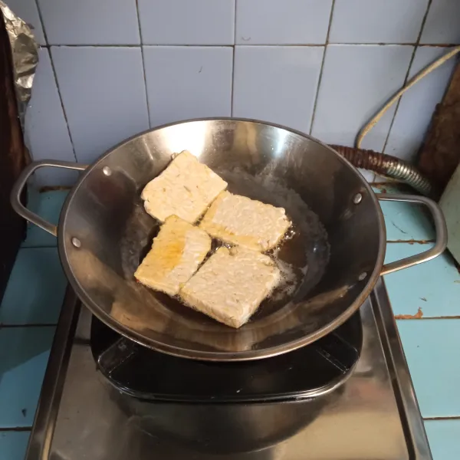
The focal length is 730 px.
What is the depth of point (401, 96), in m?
0.823
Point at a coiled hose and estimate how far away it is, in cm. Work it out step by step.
Location: (386, 167)
Endpoints: (331, 145), (432, 186)
Span in pixels = sqrt((432 - 331)^2 + (186 - 145)^2) = 109 px
Physical span: about 12.9 cm
Distance = focal length * physical span / span in pixels = 730 * 12.9 / 109 = 86.4 cm
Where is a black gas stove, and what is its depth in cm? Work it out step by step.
Location: (229, 397)
Endpoints: (39, 403), (413, 397)
Span in pixels = sqrt((413 - 39)^2 + (403 - 397)^2) = 374 px
Physical span: about 34.0 cm
Distance = focal length * physical span / span in pixels = 730 * 34.0 / 374 = 66.4 cm
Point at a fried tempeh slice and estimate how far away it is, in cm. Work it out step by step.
Location: (231, 284)
Endpoints: (186, 303), (275, 266)
Span in pixels = sqrt((275 - 186)^2 + (303 - 266)^2) = 96 px
Physical span: about 9.2 cm
Distance = focal length * physical span / span in pixels = 730 * 9.2 / 96 = 70.0 cm
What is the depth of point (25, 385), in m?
0.708
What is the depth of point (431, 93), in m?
0.824
